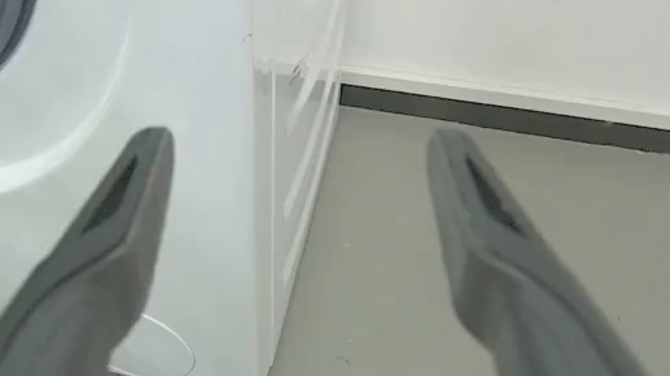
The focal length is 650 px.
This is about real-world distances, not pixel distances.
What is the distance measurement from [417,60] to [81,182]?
1.951 feet

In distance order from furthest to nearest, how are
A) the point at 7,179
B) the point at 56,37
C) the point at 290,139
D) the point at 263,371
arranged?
1. the point at 263,371
2. the point at 290,139
3. the point at 7,179
4. the point at 56,37

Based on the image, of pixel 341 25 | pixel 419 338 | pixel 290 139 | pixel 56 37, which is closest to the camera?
pixel 56 37

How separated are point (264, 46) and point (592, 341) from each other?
1.068 feet

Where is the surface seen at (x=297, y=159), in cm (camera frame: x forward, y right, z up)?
(60.5, -3.7, 2.7)

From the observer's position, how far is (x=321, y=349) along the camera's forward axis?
69.9cm

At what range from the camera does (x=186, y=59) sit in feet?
1.172

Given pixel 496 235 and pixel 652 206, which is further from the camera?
pixel 652 206

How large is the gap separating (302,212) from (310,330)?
127 millimetres

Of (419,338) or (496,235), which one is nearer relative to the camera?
(496,235)

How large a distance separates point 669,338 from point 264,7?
24.16 inches

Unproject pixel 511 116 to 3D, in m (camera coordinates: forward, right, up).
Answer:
(0.959, 0.257, 0.106)

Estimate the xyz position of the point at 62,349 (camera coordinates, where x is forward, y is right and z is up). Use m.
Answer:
(0.070, -0.030, -0.018)

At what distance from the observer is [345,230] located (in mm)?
821

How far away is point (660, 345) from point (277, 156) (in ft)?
1.666

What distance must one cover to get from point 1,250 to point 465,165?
0.515 metres

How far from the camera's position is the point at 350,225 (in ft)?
2.719

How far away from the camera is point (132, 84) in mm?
376

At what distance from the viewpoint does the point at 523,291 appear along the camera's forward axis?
3.28 inches

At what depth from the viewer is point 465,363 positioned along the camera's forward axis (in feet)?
2.298

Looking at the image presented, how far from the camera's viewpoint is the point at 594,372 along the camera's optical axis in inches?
2.90

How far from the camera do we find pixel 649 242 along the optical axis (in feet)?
2.765

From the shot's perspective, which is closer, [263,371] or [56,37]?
[56,37]
